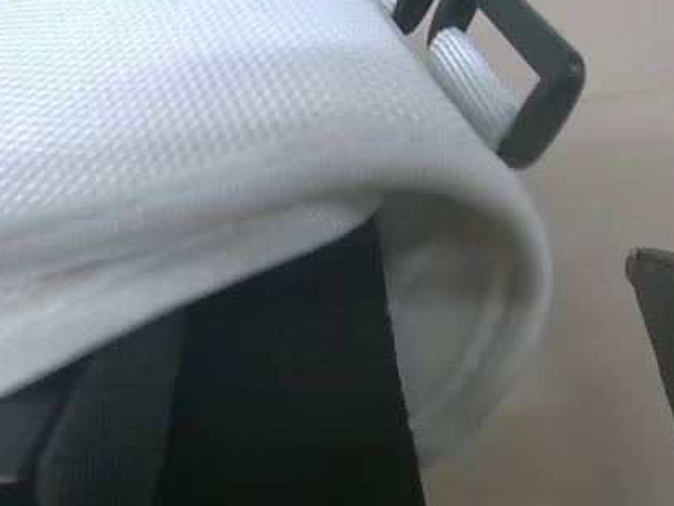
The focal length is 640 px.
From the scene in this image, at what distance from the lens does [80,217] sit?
64 mm

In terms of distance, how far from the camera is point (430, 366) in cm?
10.0

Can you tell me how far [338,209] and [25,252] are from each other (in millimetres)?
32

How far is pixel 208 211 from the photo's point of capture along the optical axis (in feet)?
0.208

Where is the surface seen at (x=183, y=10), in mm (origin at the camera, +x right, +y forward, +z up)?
(-20, 85, 32)

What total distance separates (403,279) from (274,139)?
0.039 m

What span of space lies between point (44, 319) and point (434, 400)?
6.0cm

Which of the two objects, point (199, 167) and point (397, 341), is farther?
point (397, 341)

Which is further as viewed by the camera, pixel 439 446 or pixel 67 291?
pixel 439 446

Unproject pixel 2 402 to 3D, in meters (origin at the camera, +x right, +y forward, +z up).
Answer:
(-0.032, 0.062, -0.014)

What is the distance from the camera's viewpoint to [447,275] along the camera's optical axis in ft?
0.309

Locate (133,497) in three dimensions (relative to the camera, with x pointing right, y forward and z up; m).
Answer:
(-0.023, 0.074, -0.028)

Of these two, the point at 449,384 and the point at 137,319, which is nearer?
the point at 137,319

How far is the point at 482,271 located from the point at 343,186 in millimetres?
35

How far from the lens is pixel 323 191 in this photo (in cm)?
6.6

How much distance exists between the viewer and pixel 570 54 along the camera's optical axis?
84mm

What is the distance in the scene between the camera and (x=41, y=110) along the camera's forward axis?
0.237 ft

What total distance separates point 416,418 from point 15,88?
0.239 feet

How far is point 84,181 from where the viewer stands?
0.065m

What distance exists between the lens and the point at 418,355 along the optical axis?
100mm
